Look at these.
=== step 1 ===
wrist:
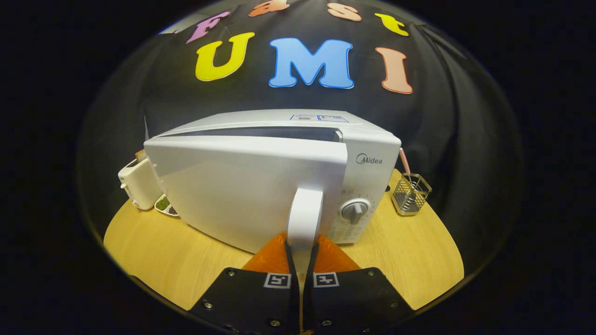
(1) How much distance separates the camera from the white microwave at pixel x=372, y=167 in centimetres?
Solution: 15.6 centimetres
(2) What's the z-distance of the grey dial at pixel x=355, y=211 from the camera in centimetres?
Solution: 18.6 centimetres
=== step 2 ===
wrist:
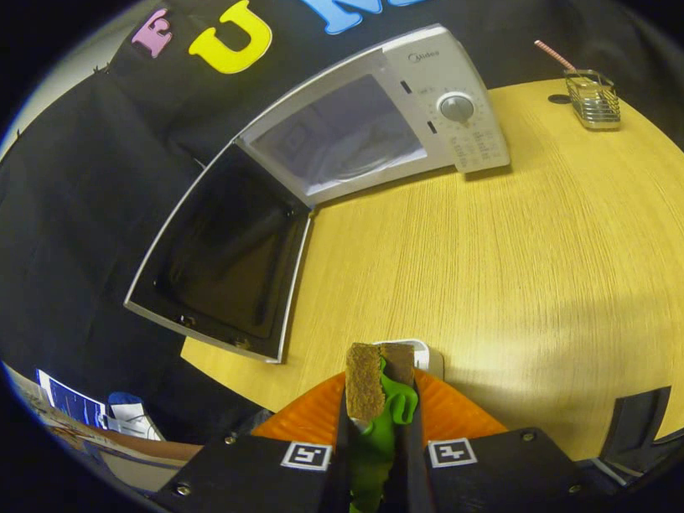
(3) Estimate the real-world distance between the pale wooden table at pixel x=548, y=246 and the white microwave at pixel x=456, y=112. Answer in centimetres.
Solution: 20.0 centimetres
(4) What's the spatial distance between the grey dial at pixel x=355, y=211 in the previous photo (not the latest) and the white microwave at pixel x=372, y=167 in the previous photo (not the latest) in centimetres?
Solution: 7.2 centimetres
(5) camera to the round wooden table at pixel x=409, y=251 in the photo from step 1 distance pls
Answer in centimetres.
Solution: 22.1 centimetres
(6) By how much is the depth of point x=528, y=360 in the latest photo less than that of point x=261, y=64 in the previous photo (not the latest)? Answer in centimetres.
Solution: 24.2 centimetres
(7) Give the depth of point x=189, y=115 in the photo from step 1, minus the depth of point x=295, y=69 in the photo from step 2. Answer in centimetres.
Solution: -8.1 centimetres
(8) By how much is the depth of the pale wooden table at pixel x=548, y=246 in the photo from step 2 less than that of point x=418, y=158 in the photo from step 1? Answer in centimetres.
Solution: 31.1 centimetres
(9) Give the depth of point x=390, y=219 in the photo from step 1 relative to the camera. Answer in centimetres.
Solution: 31.6 centimetres
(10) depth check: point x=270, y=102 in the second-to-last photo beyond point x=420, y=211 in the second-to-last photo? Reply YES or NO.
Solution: YES
